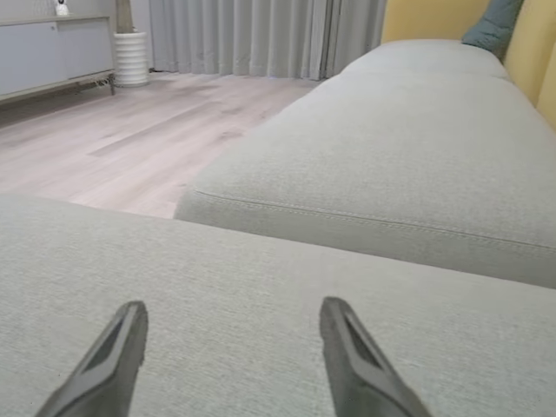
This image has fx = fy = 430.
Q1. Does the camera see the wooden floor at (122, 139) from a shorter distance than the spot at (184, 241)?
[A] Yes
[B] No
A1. [B]

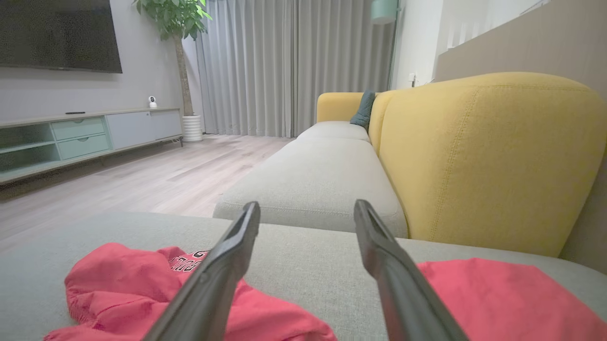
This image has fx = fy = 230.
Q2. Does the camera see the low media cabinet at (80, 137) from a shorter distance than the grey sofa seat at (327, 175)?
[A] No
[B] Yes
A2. [A]

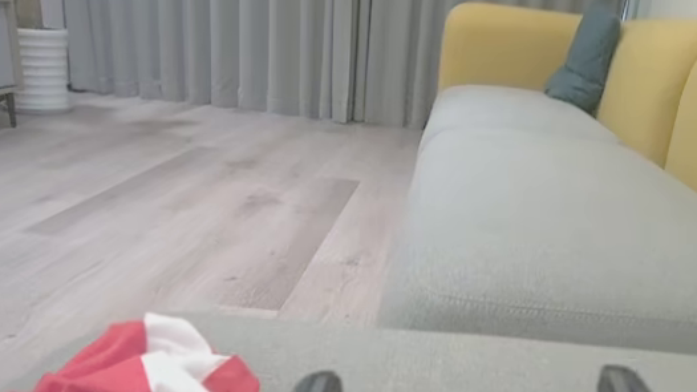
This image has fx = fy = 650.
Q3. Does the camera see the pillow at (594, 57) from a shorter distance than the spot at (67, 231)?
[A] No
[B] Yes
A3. [A]

